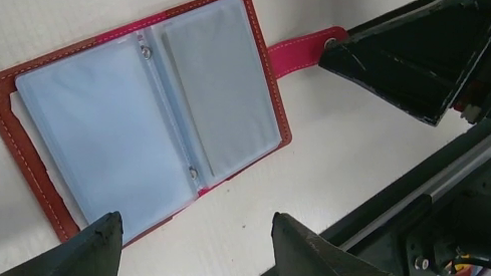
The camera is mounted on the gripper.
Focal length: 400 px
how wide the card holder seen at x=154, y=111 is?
9.8 centimeters

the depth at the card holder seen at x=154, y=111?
20.5 centimeters

